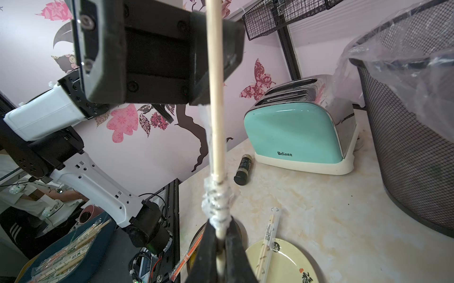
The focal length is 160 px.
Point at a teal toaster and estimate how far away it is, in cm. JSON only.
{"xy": [303, 130], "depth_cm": 37.4}
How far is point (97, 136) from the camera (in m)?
0.64
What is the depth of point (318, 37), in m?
0.58
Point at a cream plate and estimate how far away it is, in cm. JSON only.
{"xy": [290, 266], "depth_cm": 29.6}
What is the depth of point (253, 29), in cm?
64.3
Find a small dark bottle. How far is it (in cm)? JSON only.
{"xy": [240, 178], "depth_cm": 51.4}
